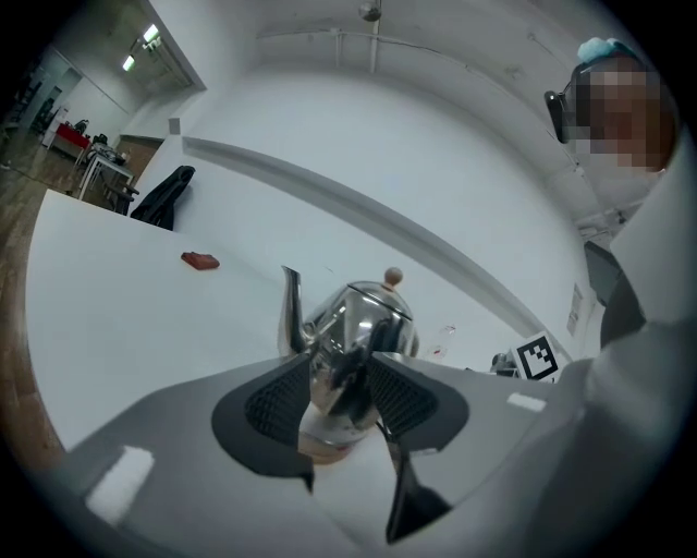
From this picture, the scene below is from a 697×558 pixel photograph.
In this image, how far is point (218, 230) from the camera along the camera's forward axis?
111.0 centimetres

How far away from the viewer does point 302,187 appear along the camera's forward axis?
3.653 ft

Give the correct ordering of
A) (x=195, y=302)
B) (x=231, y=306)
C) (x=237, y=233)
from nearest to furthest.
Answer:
1. (x=195, y=302)
2. (x=231, y=306)
3. (x=237, y=233)

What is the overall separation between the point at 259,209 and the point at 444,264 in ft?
4.632

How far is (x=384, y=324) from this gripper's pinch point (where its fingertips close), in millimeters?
45

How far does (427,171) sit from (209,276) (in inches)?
53.35

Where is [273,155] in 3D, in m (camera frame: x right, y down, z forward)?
(-0.537, -0.888, 0.979)

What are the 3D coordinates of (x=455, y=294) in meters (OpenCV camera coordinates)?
(0.763, 0.127, 1.034)

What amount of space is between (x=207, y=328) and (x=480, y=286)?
57.88 inches

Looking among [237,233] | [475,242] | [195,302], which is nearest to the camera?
[195,302]

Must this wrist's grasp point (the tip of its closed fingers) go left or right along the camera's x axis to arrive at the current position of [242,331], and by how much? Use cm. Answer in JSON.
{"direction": "left", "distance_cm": 23.0}

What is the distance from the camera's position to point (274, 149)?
38.71 inches

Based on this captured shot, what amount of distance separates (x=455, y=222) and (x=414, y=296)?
0.569 metres

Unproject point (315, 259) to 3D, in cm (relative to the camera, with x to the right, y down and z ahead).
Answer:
(-21.4, -11.2, 107.4)

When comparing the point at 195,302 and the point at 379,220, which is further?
the point at 379,220

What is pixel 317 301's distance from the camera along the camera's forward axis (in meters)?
1.054

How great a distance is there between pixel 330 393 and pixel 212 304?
0.355 m

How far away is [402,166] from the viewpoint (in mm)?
970

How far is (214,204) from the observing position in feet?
3.707

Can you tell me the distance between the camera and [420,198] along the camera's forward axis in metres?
0.951

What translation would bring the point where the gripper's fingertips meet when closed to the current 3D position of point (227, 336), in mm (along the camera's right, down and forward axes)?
(-234, 59, 149)

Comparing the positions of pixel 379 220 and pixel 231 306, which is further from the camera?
pixel 379 220

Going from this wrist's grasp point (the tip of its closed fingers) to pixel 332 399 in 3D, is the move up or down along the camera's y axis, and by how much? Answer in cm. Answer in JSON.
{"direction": "down", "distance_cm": 6.5}

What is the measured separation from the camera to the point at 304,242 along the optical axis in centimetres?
108.4

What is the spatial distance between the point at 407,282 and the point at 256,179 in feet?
4.677

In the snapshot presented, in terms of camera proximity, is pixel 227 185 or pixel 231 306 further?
pixel 227 185

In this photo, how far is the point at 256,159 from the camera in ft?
3.595
